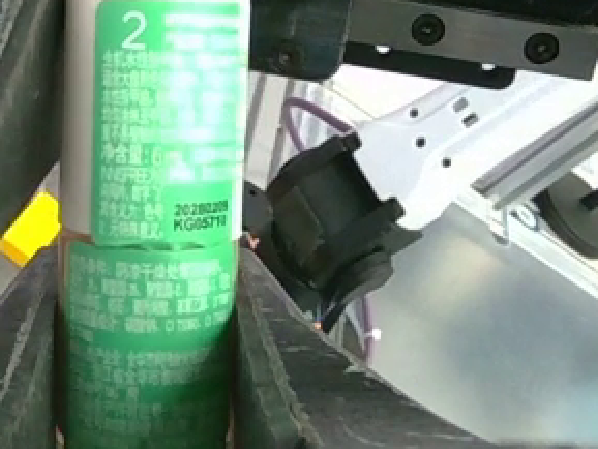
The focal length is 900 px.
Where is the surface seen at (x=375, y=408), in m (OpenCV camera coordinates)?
(0.007, 0.017, 0.087)

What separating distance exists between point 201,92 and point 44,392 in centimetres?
3.6

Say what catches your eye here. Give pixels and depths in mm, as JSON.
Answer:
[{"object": "green-labelled nail polish bottle", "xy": [152, 276], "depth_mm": 103}, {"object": "white cap", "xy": [158, 48], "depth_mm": 94}]

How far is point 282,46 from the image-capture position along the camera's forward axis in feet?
0.53

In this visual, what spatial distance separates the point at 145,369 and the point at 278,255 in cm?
47.3

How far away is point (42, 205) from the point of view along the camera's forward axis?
54.3 cm

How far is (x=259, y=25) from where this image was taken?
6.30 inches

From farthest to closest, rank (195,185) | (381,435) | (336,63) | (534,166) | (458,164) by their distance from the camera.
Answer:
1. (534,166)
2. (458,164)
3. (336,63)
4. (195,185)
5. (381,435)

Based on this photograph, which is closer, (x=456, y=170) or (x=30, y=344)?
(x=30, y=344)

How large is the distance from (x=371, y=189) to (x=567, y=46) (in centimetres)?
36.6

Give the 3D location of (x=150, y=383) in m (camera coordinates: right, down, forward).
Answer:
(-0.018, 0.019, 0.107)

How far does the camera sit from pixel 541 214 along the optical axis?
0.98m

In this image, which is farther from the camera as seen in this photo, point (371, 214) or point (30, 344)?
point (371, 214)

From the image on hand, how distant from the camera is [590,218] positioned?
1017 mm

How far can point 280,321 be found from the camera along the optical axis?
111mm

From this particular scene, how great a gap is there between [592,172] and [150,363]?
1040 millimetres

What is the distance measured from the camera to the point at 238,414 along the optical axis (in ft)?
0.36

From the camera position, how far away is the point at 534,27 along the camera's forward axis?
162mm
